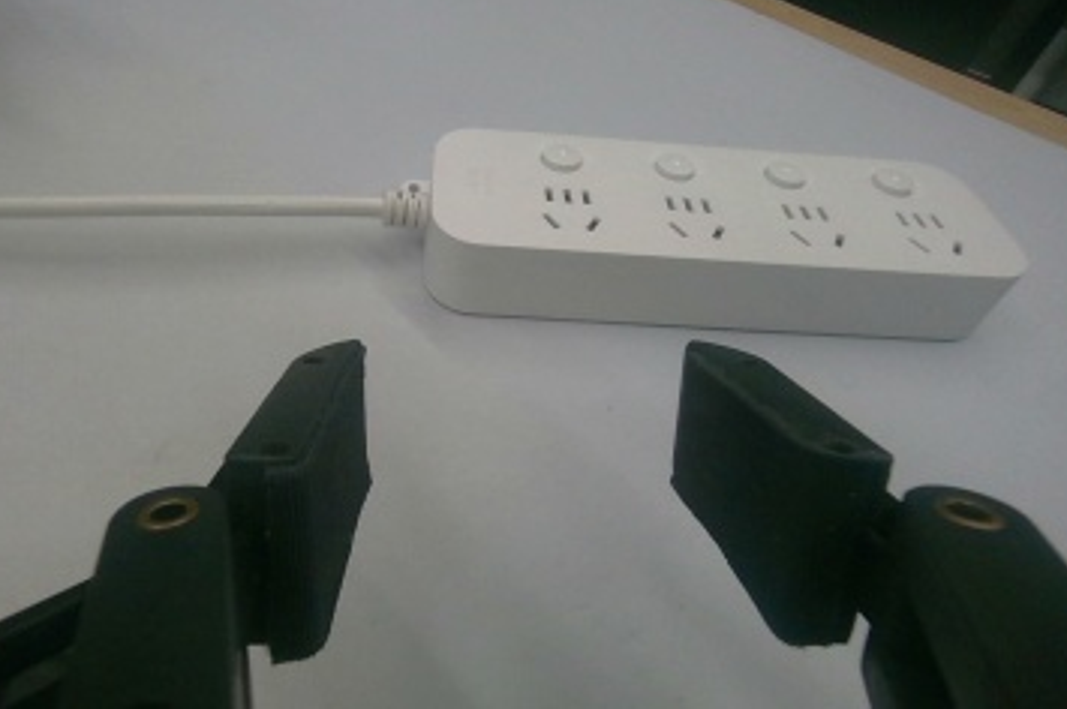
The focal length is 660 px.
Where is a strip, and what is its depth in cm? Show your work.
Pixel: (728, 235)
Opposite edges: (421, 218), (1021, 252)
Size in the image = sqrt((1021 - 421)**2 + (252 - 218)**2) = 601 px
True size ~ 20.4 cm
Depth = focal length * true size / size in the image = 660 * 20.4 / 601 = 22.4 cm
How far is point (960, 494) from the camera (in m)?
0.068
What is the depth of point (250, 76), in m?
0.317
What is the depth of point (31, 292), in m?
0.213
